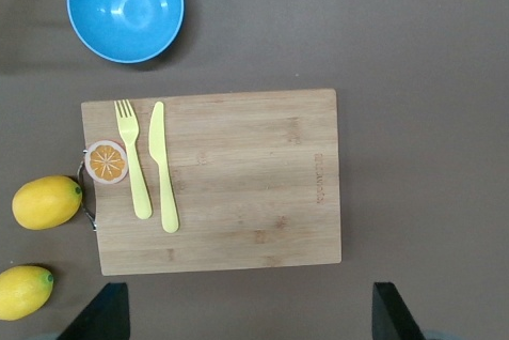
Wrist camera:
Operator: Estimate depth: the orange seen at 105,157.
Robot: 538 mm
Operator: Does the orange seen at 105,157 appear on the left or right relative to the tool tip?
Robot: left
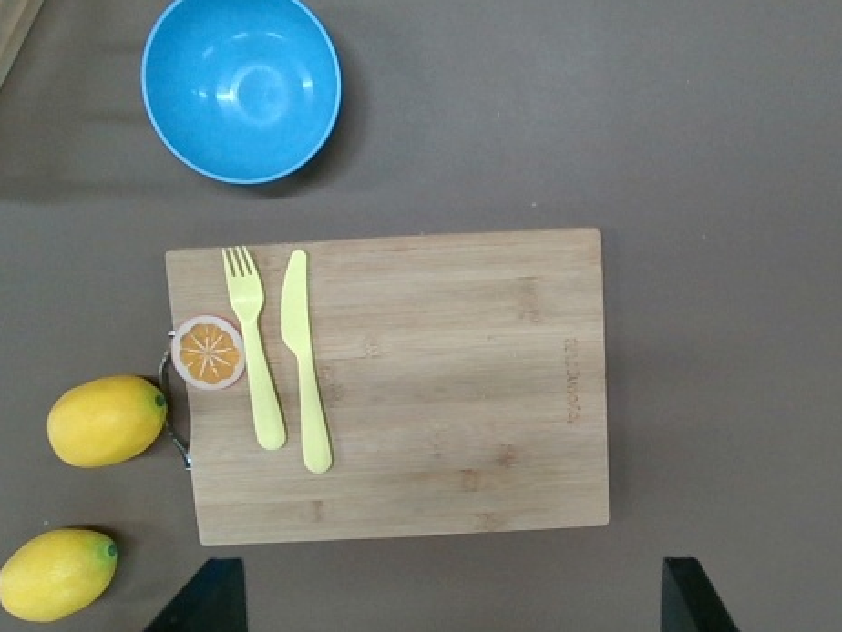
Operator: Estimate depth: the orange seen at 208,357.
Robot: 540 mm
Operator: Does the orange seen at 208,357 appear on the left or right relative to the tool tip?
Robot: left
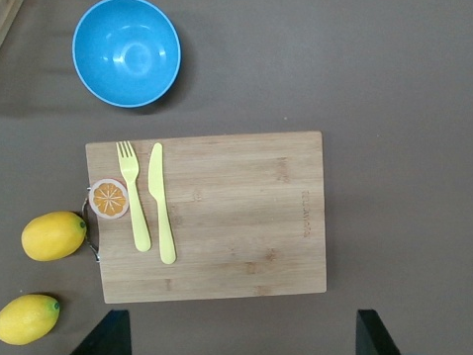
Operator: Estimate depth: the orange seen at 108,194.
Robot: 539 mm
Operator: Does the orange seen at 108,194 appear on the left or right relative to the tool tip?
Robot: left
